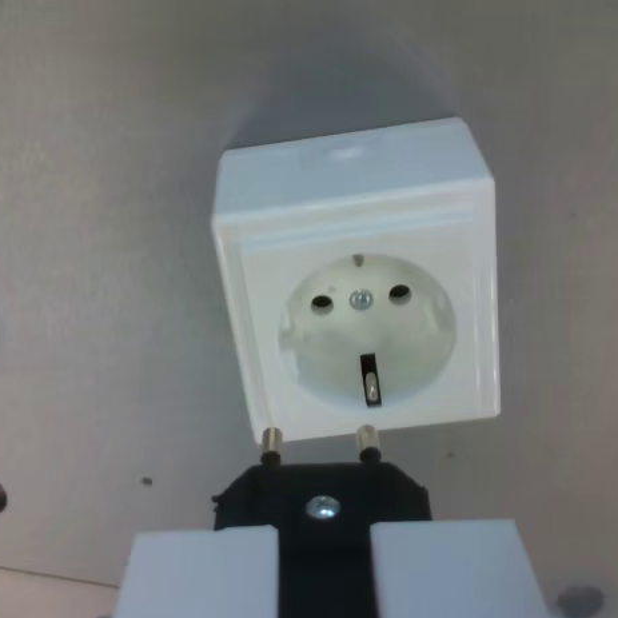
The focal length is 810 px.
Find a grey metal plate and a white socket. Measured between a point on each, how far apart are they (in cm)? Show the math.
Grey metal plate: pixel (51, 134), depth ≈ 21.0 cm
White socket: pixel (357, 236), depth ≈ 17.2 cm
Gap across the image ≈ 8.2 cm
Depth gap = 21.0 − 17.2 = 3.8 cm
Straight-line distance = √(gap across the image² + depth gap²) = √(8.2² + 3.8²) = 9.0 cm
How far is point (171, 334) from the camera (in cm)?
23.8
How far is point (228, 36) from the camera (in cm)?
20.0
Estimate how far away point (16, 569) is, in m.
0.282
